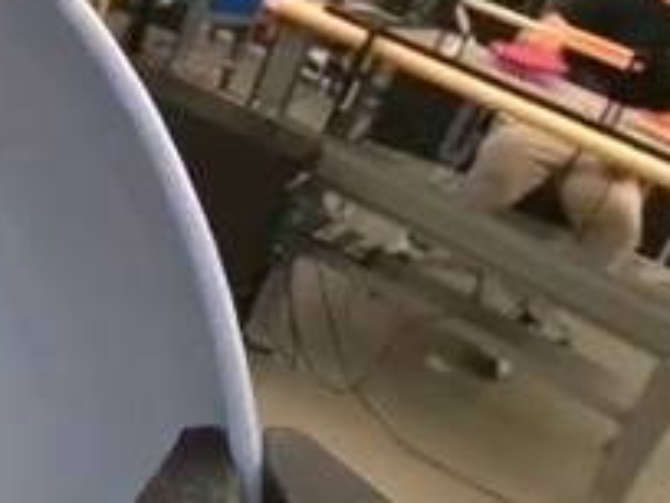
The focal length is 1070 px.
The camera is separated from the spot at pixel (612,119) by 2.5 m.
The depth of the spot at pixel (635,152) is 2.3 m.
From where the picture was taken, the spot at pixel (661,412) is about 2.6 m away.
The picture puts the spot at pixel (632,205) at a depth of 2.9 m.
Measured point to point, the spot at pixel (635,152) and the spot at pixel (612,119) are 0.2 m apart.
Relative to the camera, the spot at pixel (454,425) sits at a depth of 2.9 m.
